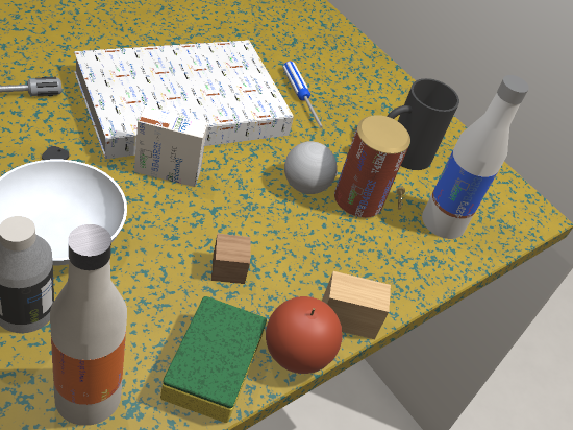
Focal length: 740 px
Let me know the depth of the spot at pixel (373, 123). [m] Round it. about 0.88 m
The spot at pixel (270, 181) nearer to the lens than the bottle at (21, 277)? no
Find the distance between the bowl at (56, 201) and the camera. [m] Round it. about 0.86 m
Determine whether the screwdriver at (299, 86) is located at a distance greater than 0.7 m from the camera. yes
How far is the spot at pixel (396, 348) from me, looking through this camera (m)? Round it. about 1.61 m
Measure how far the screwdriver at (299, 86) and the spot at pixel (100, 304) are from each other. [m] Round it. about 0.58 m
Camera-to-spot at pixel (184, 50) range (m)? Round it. about 1.04 m
